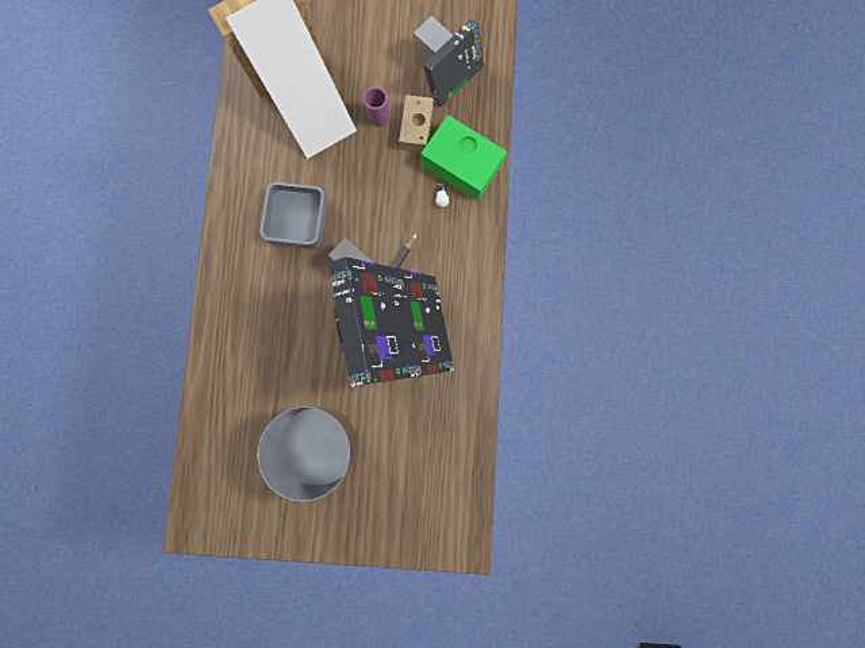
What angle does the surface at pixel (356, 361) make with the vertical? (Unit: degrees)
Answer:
63
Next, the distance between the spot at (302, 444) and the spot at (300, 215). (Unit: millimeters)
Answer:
393
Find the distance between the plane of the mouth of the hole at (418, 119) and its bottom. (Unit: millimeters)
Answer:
18
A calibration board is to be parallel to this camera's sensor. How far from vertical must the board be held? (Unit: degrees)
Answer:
83
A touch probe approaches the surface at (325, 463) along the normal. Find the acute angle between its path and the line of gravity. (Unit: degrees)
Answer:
0
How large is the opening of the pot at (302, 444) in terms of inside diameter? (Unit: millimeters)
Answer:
133
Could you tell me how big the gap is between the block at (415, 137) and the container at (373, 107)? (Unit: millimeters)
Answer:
26
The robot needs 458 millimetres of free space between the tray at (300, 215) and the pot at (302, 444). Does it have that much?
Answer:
no
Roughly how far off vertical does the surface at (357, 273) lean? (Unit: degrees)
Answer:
27
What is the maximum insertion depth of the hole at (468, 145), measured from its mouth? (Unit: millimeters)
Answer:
7
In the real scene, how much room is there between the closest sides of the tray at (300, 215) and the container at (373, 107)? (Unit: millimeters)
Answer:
153
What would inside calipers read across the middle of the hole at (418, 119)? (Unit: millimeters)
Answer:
24
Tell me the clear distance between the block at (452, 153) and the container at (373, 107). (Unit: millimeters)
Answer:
93
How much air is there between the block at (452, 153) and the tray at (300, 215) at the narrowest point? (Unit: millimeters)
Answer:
178
